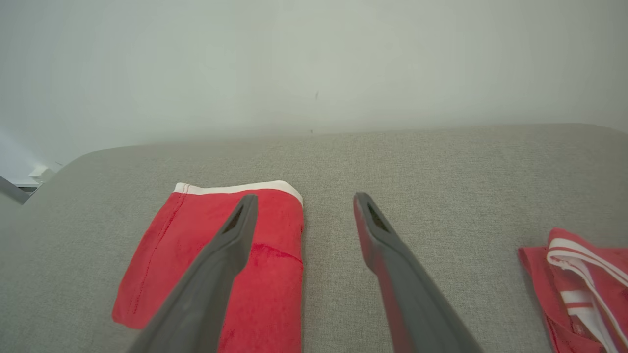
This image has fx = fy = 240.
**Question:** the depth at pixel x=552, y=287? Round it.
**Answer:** roughly 18cm

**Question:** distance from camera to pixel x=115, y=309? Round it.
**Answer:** roughly 20cm

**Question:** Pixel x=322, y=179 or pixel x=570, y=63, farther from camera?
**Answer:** pixel x=570, y=63

